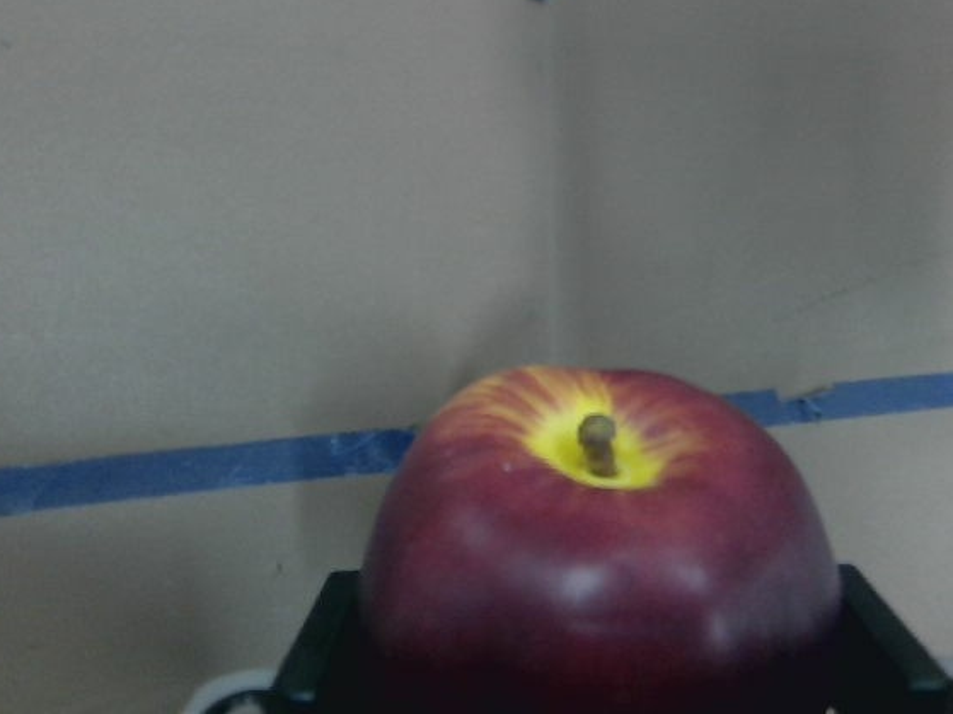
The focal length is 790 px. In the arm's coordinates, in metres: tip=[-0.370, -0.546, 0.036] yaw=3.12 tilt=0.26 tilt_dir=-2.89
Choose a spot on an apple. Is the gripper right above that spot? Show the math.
Apple: at (595, 542)
Spot straight below the gripper: (587, 591)
Gap right in the picture ≈ -0.007 m
Gap up in the picture ≈ 0.020 m
Picture right, in the arm's axes = (cos(yaw), sin(yaw)) = (cos(3.12), sin(3.12)) = (-1.000, 0.022)
Picture up, in the arm's axes = (-sin(yaw), cos(yaw)) = (-0.022, -1.000)
Move = gap right × picture right + gap up × picture up = -0.007 × (-1.000, 0.022) + 0.020 × (-0.022, -1.000) = (0.007, -0.020) m
Goal = tip + move = (-0.370, -0.546) + (0.007, -0.020) = (-0.363, -0.566) m
Length of the move = √(0.007² + (-0.020)²) = 0.021 m
Lined up (within 0.02 m)? 0.021 ≥ 0.02, so no
